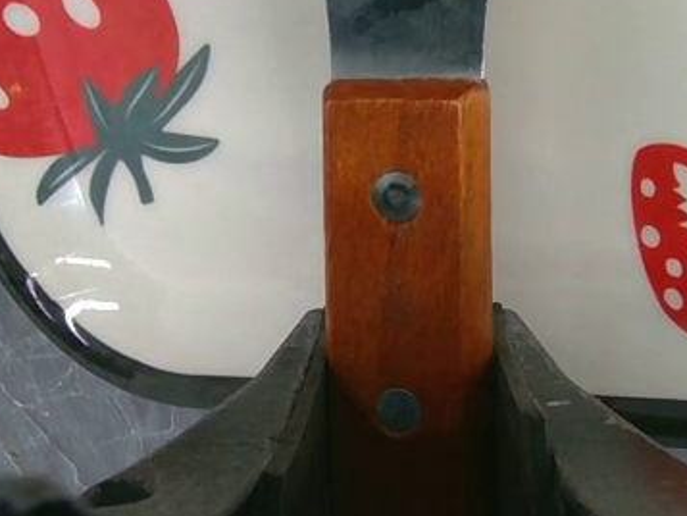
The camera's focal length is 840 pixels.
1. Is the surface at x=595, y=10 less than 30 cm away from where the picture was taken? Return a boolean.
True
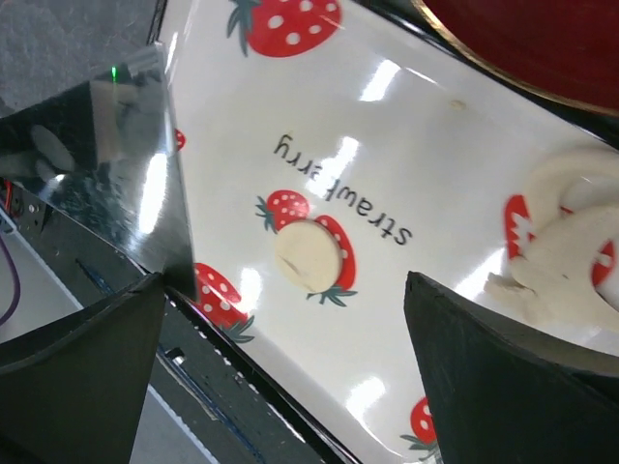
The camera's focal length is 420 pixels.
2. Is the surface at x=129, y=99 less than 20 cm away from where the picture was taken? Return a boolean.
True
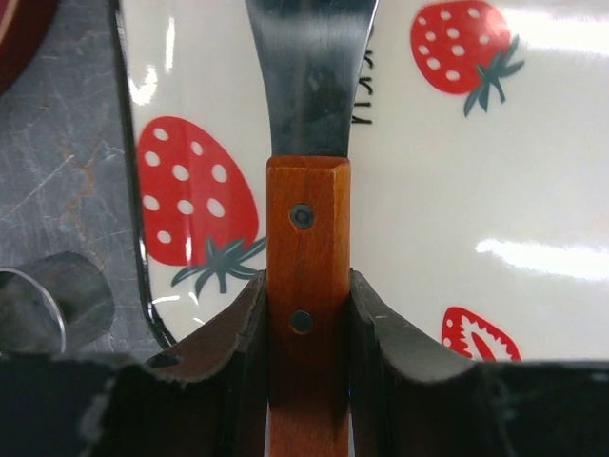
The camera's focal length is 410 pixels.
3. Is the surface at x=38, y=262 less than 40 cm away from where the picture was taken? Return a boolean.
True
